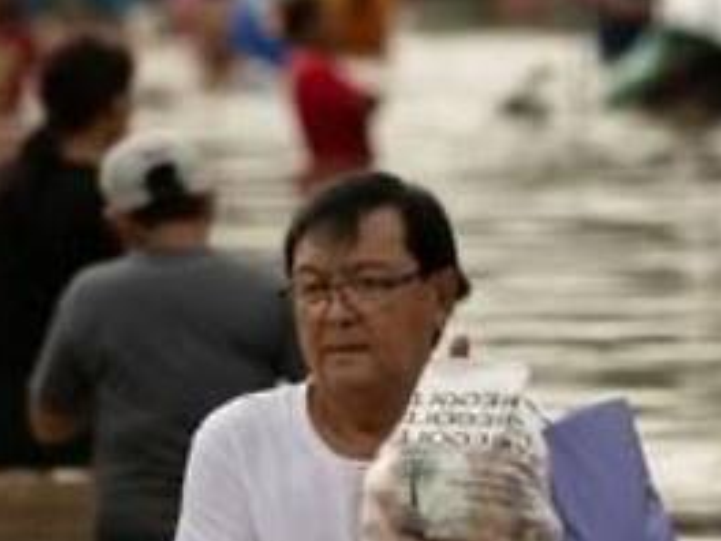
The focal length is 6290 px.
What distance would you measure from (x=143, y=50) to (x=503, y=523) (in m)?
59.1

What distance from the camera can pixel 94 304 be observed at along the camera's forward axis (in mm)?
13244

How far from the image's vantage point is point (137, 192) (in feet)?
43.4

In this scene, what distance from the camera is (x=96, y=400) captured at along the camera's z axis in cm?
1333

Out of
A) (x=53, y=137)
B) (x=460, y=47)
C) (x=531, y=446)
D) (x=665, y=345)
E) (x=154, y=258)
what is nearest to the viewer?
(x=531, y=446)

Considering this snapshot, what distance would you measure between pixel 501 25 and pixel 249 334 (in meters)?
58.4

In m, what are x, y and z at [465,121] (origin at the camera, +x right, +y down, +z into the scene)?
(0.73, -1.04, 43.84)

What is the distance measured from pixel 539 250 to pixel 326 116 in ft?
9.85

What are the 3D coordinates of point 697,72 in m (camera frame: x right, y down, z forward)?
(2.45, -1.44, 45.84)

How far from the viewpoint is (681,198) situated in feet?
109

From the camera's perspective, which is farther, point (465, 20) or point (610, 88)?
point (465, 20)

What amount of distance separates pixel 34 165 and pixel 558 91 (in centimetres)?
3385

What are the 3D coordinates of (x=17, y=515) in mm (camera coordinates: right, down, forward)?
(-907, 647, 16638)

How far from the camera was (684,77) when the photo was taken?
4587 centimetres

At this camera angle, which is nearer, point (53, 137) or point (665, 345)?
point (53, 137)

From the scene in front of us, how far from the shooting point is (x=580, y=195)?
1319 inches

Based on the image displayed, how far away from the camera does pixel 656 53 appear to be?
151ft

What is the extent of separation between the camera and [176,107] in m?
48.1

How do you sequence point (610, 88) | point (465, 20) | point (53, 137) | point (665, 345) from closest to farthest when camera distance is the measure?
point (53, 137), point (665, 345), point (610, 88), point (465, 20)

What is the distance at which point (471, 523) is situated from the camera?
709cm

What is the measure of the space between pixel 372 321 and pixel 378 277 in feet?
0.17

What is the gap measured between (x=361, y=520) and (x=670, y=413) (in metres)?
12.1

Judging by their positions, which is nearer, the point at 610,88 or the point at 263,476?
the point at 263,476
